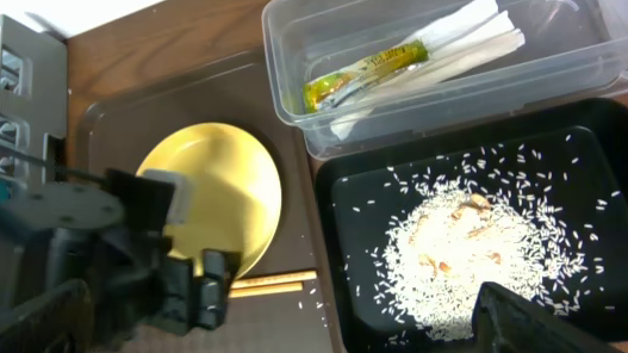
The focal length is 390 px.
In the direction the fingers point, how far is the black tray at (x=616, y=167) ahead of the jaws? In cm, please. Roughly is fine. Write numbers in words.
twenty-four centimetres
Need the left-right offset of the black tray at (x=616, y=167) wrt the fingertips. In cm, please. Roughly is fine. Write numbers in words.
thirty centimetres to the right
